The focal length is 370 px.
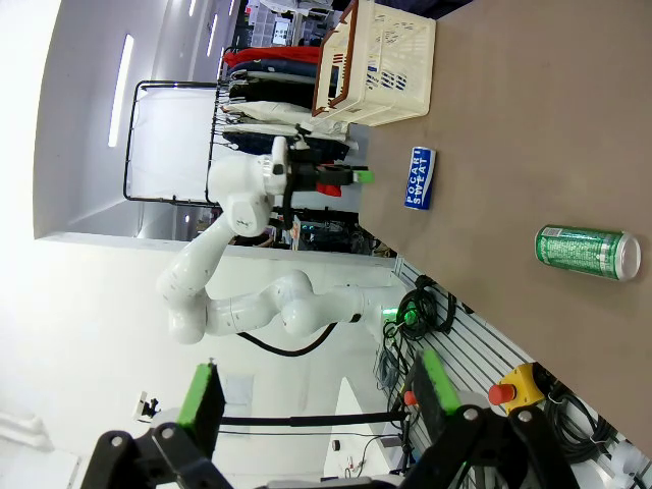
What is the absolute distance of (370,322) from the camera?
1.120m

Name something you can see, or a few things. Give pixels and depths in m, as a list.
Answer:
- green can (589,253): 0.320 m
- Shopping basket (376,62): 0.731 m

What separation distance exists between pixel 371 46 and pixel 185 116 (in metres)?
2.180

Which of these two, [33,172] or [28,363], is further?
[28,363]

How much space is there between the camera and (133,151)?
2451 mm

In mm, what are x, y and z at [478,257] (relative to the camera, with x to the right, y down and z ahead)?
(261, 8, 595)

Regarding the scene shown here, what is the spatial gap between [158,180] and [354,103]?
2.236 meters

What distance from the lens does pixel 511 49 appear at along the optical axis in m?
0.491

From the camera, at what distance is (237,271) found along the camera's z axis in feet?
6.278

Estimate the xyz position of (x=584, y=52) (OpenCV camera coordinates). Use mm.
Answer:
(341, -265, 346)

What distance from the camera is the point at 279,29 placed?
5.662 metres

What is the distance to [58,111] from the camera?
173.5 centimetres

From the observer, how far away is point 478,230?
1.966 feet

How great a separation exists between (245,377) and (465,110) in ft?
6.120

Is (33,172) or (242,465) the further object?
(242,465)

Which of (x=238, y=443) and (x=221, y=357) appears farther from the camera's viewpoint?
(x=238, y=443)

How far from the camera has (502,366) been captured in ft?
2.225

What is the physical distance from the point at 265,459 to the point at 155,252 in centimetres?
160.6
